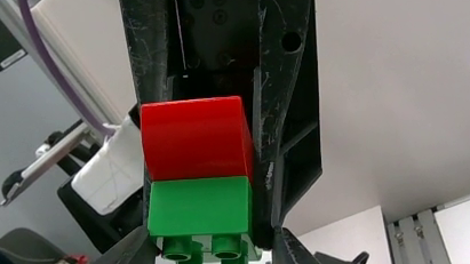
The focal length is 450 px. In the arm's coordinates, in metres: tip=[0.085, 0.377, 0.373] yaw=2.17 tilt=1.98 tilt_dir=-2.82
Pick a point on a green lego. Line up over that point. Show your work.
Green lego: pixel (200, 221)
Where the gripper would land: (211, 238)
Error right in the image: about 0.003 m
Error up in the image: about -0.008 m (as if seen from straight overhead; perspective puts the point's pixel above the landing spot)
Image right, in the arm's axes = (cos(yaw), sin(yaw)) = (cos(2.17), sin(2.17)) = (-0.564, 0.826)
Image up, in the arm's axes = (-sin(yaw), cos(yaw)) = (-0.826, -0.564)
Move = error right * image right + error up * image up = 0.003 * (-0.564, 0.826) + (-0.008) * (-0.826, -0.564) = (0.005, 0.007) m
Goal = tip + move = (0.085, 0.377) + (0.005, 0.007) = (0.090, 0.384) m
Length of the move = sqrt(0.005^2 + 0.007^2) = 0.009 m
Lined up before the move (within 0.02 m)? 0.009 < 0.02, so yes
